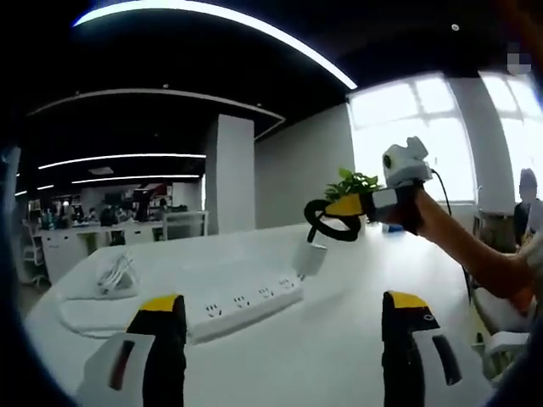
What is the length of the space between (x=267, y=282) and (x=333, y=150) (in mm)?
2650

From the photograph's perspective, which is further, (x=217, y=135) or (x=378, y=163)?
(x=217, y=135)

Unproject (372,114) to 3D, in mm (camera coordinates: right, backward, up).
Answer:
(1345, -2064, 1455)

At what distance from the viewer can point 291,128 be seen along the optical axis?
311.6cm

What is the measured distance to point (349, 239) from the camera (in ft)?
0.817

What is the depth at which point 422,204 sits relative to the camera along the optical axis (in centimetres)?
20.0

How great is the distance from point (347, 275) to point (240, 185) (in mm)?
2846

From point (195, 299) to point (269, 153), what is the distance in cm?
363.2

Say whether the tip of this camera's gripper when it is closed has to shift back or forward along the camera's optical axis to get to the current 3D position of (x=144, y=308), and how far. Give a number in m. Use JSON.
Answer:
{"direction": "back", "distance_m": 0.056}

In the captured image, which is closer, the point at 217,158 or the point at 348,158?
the point at 348,158

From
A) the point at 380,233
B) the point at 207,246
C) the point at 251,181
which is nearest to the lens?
the point at 207,246

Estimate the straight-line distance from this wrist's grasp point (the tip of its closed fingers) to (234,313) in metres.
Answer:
0.135

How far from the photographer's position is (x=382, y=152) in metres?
2.070

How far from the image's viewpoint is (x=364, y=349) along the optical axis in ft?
0.483

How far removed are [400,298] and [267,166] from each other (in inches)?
145.87

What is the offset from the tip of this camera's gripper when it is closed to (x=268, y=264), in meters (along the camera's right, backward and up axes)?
(-0.029, -0.362, -0.090)

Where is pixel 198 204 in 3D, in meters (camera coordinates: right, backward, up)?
(-2.280, -4.653, 0.267)

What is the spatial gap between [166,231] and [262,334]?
1.501 meters

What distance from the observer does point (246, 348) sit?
0.552ft

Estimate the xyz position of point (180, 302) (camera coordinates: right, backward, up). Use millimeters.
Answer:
(-61, -88, -54)

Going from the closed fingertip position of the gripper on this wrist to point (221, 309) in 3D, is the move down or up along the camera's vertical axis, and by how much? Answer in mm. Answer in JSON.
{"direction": "down", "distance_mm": 80}

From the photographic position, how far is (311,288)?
332 millimetres

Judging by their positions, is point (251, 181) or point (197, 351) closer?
point (197, 351)

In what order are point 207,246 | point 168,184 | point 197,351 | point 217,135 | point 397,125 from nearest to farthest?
point 197,351 < point 207,246 < point 397,125 < point 217,135 < point 168,184

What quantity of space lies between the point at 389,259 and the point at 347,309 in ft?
0.961

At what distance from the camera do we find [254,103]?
8.564ft

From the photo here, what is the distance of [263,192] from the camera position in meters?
3.737
